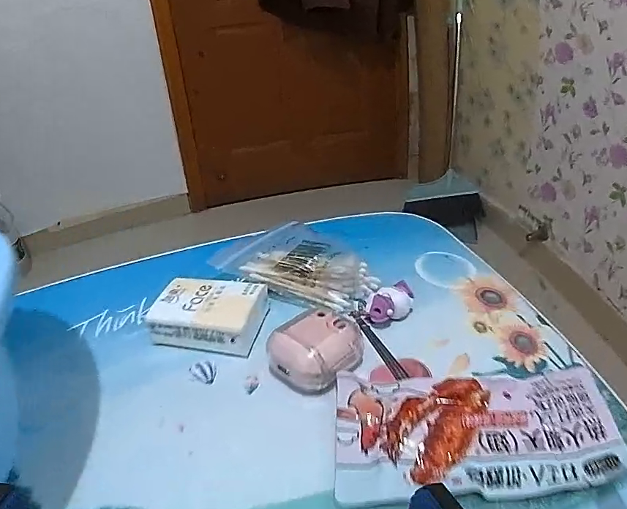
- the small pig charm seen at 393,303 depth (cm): 27.2
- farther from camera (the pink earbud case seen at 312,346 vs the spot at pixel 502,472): pink earbud case seen at 312,346
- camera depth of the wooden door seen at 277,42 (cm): 145.5
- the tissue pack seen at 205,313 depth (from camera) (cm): 25.2
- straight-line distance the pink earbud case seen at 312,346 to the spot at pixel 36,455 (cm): 15.7
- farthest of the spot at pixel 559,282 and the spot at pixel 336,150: spot at pixel 336,150
